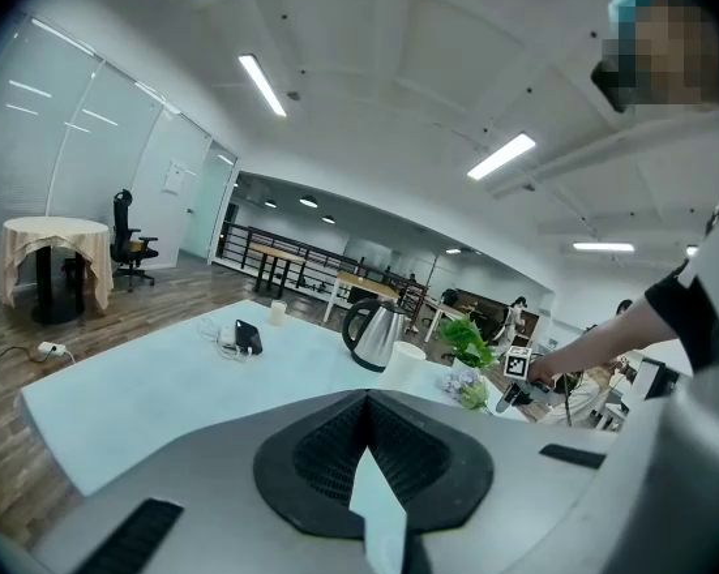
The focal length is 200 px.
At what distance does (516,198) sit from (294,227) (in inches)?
205.10

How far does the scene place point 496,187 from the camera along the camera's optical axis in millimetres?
3390

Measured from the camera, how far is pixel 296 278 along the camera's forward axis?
4.158 meters

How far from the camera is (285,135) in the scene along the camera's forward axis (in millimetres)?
3420

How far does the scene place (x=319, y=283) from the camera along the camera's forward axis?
4396 mm

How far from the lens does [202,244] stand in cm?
373.9

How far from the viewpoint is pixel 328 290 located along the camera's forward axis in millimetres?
4385

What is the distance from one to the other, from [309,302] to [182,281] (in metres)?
2.221

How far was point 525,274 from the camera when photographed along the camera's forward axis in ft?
12.677

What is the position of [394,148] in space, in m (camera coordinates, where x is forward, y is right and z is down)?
(3.363, 0.668, -2.693)

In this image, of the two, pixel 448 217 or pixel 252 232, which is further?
pixel 252 232

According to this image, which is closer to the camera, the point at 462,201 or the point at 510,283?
the point at 462,201

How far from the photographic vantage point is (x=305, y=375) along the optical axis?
47.1 centimetres

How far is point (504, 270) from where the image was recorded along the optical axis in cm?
460.5

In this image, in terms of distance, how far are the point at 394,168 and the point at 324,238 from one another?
2.279m

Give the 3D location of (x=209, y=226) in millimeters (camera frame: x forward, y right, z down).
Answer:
(3679, -3298, -1370)

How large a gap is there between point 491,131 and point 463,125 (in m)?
0.440

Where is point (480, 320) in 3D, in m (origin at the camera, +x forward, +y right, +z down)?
(2.637, 1.806, 0.483)

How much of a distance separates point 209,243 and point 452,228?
205.76 inches

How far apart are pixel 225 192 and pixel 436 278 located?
5.355 metres

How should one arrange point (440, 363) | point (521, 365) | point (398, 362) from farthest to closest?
point (440, 363) → point (521, 365) → point (398, 362)

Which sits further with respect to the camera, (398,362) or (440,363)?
(440,363)

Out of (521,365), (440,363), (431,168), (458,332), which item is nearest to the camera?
(521,365)
